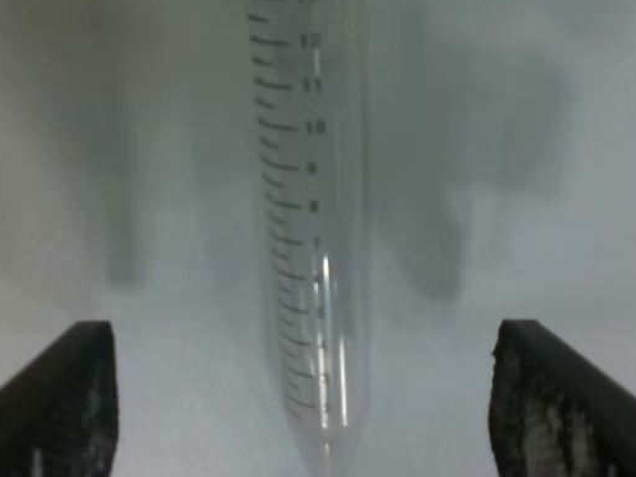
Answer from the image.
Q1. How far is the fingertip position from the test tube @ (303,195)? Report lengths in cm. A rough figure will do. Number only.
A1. 3

